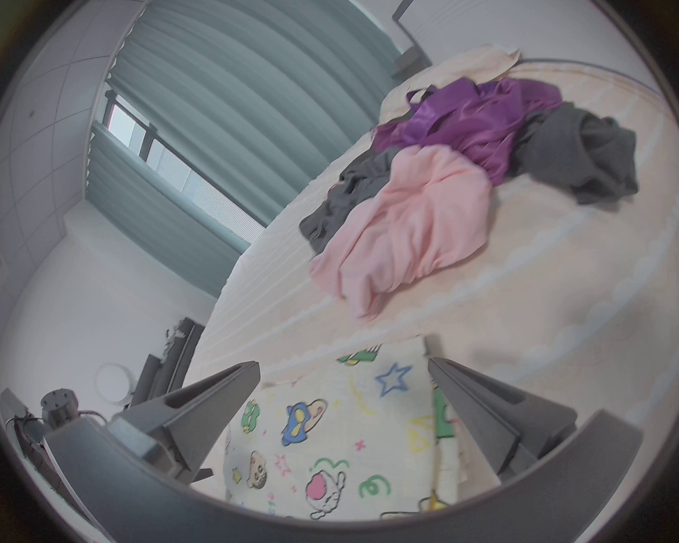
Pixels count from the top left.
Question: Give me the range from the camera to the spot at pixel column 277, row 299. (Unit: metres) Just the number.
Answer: 0.412

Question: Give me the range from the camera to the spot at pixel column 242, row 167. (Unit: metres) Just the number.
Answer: 1.301

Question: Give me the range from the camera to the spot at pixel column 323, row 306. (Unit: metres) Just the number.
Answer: 0.274

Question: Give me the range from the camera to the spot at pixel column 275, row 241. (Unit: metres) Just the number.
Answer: 0.790

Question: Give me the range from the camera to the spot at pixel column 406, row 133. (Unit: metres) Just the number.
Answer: 0.213

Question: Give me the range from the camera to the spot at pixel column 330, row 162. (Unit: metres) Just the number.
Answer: 1.302

